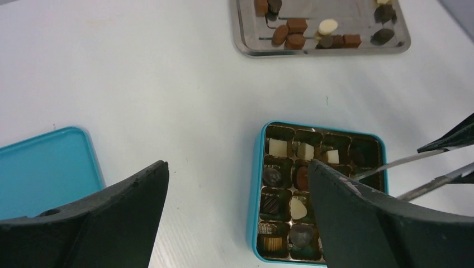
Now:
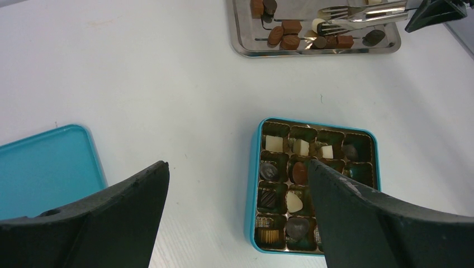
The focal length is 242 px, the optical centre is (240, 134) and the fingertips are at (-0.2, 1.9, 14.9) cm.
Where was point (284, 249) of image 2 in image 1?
[287, 258]
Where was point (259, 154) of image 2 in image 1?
[262, 159]
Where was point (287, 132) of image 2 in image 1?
[291, 136]
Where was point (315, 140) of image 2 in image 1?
[320, 144]
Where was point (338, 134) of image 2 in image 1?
[344, 138]
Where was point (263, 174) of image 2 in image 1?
[266, 179]
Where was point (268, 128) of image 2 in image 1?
[271, 132]
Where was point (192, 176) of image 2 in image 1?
[193, 181]
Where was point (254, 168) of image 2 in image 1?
[256, 173]
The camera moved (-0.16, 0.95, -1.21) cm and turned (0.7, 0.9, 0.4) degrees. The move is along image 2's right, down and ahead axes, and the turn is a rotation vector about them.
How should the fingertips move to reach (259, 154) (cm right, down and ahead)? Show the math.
Same point in image 1: (262, 159)
Lens distortion: small
With the camera's turn undone = (262, 159) rotated by (-0.7, -0.9, -0.4) degrees = (258, 162)
Parallax in y = 162 − 154 = 8 px, too small to triangulate
Depth by eye ≈ 33.9 cm
Right of the camera = (x − centre x) × depth ÷ focal length = (259 − 240) × 33.9 ÷ 242 = 2.7 cm
Down from the camera = (y − centre y) × depth ÷ focal length = (154 − 134) × 33.9 ÷ 242 = 2.8 cm
From the fingertips = (right, down, depth) − fingertips = (2.7, 2.8, 33.9) − (-0.2, 1.9, 14.9) = (2.9, 0.9, 19.0) cm
Between the fingers? no
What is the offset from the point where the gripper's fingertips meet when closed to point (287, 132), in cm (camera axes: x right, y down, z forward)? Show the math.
Same point in image 1: (291, 136)
Lens distortion: small
With the camera's turn undone = (291, 136) rotated by (-0.7, -0.9, -0.4) degrees = (287, 139)
Parallax in y = 139 − 132 = 7 px, too small to triangulate
Depth by eye ≈ 36.5 cm
Right of the camera = (x − centre x) × depth ÷ focal length = (287 − 240) × 36.5 ÷ 242 = 7.1 cm
Down from the camera = (y − centre y) × depth ÷ focal length = (132 − 134) × 36.5 ÷ 242 = -0.3 cm
From the fingertips = (right, down, depth) − fingertips = (7.1, -0.3, 36.5) − (-0.2, 1.9, 14.9) = (7.3, -2.2, 21.6) cm
Between the fingers? no
